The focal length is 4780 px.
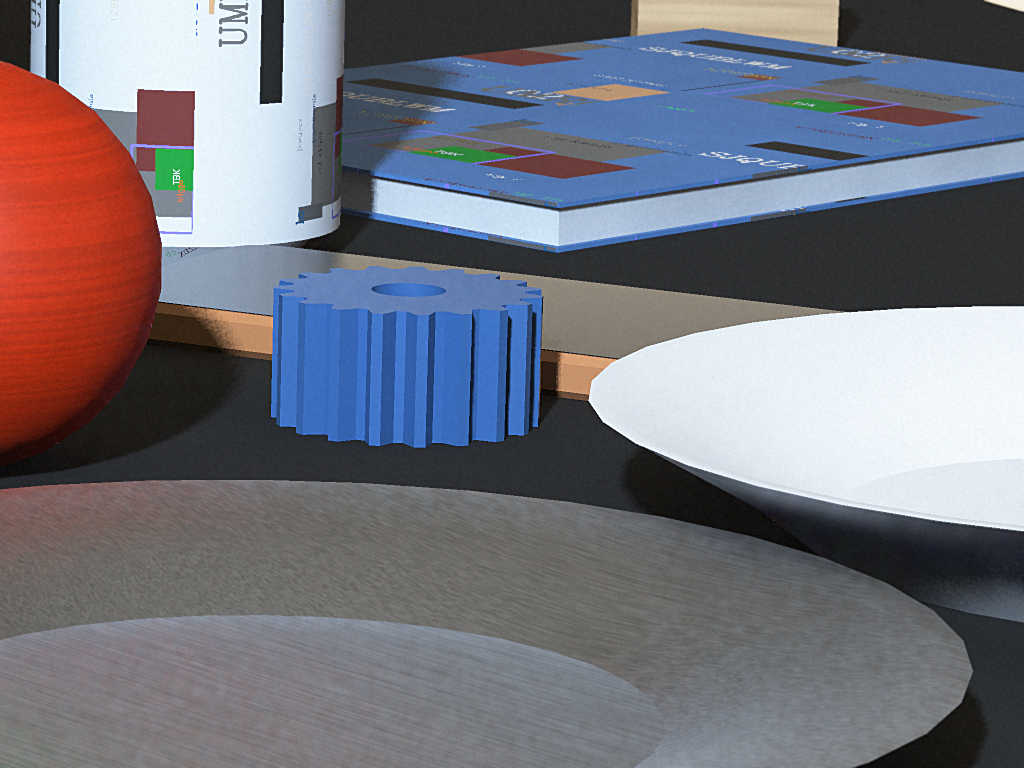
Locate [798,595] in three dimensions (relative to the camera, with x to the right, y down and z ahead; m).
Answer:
(0.039, 0.029, 0.655)

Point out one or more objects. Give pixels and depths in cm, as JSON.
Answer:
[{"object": "gear", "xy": [406, 356], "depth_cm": 80.1}]

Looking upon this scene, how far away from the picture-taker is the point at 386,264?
3.036ft

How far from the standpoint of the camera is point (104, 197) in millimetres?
751

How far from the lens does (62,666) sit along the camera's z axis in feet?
2.10

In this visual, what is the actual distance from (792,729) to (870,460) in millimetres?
186

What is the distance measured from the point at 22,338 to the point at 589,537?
10.8cm

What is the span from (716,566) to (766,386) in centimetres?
11.6

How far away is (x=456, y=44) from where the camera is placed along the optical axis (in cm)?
131.3

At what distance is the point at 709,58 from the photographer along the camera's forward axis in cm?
122.0

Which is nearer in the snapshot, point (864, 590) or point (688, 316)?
point (864, 590)

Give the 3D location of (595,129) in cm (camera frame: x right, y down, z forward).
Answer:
(1.9, -5.8, 109.3)

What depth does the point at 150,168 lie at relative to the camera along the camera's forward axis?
0.95 meters

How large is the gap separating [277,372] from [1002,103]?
0.38m

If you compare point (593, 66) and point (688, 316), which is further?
point (593, 66)

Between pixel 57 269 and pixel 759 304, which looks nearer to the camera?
pixel 57 269

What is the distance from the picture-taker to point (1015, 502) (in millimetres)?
756

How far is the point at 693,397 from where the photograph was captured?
765mm
